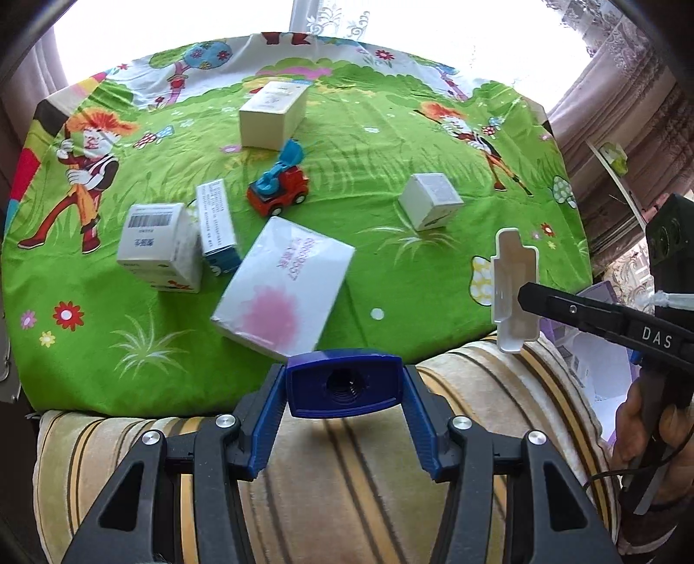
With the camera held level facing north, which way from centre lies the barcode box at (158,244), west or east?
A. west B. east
A. west
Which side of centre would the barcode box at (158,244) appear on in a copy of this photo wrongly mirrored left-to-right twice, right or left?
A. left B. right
A. left
